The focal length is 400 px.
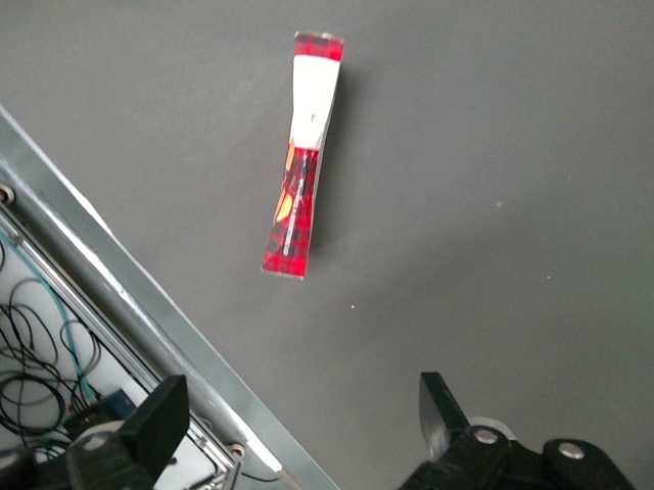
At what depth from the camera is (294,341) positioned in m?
0.505

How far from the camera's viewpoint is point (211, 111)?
43.7 centimetres

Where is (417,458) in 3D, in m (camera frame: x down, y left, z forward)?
(0.291, -0.122, 0.549)

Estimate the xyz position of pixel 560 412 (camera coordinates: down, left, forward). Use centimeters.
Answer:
(21.8, -30.9, 52.8)

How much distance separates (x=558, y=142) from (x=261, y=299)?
0.390 m

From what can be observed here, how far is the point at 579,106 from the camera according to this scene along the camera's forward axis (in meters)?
0.432

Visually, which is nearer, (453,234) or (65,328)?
(453,234)

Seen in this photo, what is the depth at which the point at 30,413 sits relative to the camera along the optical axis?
4.352 ft

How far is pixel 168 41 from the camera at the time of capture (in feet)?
1.378

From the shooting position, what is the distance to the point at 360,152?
0.447 meters

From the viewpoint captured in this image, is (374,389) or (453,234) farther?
(374,389)

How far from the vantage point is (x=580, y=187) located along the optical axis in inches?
17.87

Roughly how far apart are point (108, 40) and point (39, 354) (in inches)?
48.67

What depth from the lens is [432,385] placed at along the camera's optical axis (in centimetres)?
13.3

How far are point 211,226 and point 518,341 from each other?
1.342 feet

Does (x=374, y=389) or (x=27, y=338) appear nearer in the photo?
(x=374, y=389)

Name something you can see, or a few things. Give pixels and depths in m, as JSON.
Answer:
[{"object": "thin red-and-white strip", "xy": [301, 155], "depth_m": 0.337}]

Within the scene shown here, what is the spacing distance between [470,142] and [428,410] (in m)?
0.377
